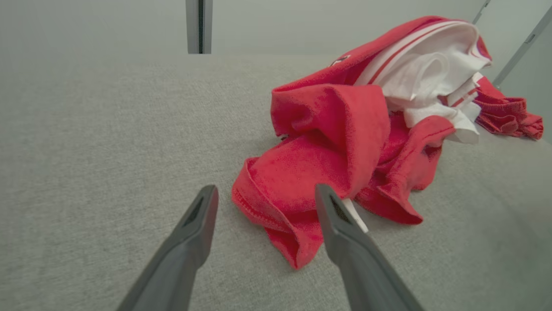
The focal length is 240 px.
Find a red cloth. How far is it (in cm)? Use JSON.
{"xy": [505, 118], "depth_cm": 34.9}
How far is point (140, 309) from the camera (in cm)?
5.6
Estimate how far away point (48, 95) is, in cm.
22.8
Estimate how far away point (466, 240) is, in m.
0.212
